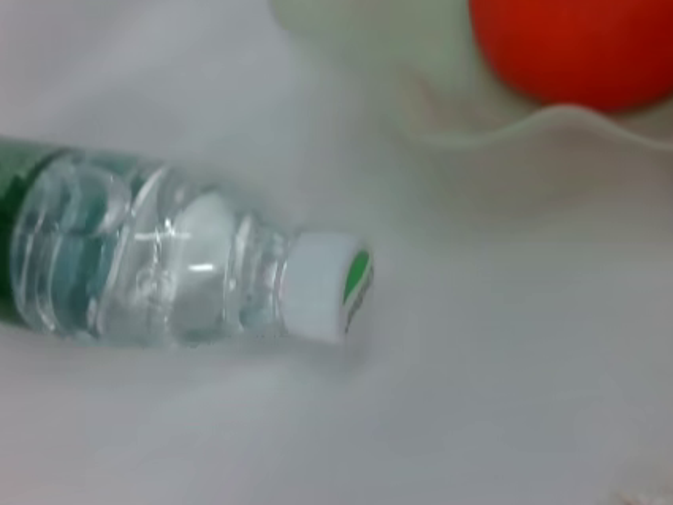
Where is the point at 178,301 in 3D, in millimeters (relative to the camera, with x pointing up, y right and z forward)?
(-14, -46, 284)

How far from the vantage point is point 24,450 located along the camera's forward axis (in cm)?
31.3

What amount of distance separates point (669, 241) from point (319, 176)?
123mm

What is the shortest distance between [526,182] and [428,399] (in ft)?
0.275

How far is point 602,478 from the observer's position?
0.265 m

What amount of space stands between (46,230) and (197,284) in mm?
46

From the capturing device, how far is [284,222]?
33.6cm

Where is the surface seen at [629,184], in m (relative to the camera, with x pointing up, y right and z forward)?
(0.023, 0.097, 0.312)

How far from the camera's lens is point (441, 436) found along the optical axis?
0.283m

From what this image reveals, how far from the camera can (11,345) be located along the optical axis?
13.21 inches

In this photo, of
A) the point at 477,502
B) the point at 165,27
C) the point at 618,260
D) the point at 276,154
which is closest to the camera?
the point at 477,502

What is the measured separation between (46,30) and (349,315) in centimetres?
22.2

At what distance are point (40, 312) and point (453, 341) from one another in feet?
0.406

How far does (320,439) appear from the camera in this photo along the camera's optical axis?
0.291 metres

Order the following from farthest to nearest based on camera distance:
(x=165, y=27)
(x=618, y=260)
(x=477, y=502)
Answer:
(x=165, y=27) > (x=618, y=260) > (x=477, y=502)

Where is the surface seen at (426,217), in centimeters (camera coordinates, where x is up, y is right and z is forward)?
(1.2, 3.1, 32.4)

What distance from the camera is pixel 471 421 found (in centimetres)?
28.3

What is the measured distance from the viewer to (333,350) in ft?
1.003

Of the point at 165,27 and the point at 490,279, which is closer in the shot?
the point at 490,279

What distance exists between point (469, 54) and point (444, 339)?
4.50 inches

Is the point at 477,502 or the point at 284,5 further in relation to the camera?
the point at 284,5

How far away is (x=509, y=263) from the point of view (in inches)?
12.10
